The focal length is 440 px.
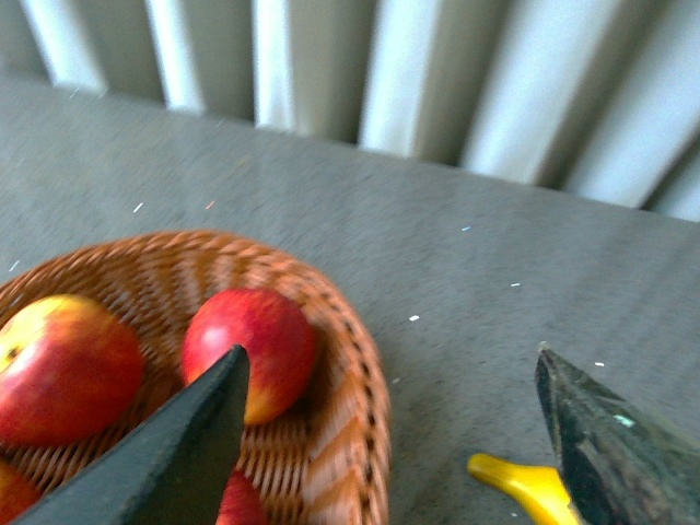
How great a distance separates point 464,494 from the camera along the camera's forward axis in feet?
0.87

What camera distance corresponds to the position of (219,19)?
0.47 meters

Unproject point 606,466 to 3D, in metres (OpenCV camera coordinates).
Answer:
(0.045, 0.035, 0.075)

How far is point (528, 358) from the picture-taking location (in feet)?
1.13

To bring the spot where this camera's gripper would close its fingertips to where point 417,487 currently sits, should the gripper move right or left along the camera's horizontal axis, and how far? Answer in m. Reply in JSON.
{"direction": "right", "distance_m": 0.033}

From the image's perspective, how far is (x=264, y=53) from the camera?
45.8 cm

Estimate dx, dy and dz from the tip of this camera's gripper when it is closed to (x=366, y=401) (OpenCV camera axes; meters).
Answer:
(0.000, 0.045, 0.115)

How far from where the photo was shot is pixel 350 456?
0.676 feet

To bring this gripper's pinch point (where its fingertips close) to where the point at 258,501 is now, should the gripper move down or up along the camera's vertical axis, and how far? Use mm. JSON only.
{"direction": "down", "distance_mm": 75}

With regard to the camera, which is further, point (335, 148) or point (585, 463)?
point (335, 148)

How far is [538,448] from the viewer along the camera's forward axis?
0.957 ft

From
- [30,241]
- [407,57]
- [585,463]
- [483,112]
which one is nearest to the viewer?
[585,463]

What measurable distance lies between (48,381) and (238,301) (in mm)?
92

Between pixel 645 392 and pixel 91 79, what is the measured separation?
0.68 metres

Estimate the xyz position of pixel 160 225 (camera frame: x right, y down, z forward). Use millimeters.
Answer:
(-170, -38, 392)

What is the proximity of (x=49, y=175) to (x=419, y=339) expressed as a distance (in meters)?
0.39

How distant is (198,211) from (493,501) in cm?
33.9

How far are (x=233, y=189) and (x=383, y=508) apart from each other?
0.35m

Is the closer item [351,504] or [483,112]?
[351,504]

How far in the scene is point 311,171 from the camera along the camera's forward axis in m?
0.49

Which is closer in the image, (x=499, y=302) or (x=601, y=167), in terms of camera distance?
(x=499, y=302)

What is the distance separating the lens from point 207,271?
0.29 m

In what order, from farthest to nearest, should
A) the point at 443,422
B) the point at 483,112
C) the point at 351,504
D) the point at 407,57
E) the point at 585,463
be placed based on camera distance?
the point at 483,112 → the point at 407,57 → the point at 443,422 → the point at 351,504 → the point at 585,463

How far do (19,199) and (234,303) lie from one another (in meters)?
0.31

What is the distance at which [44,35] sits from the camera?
1.669ft

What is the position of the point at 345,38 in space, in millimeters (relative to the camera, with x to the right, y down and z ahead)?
(-4, -240, 453)

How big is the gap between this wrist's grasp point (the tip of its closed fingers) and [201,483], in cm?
4.6
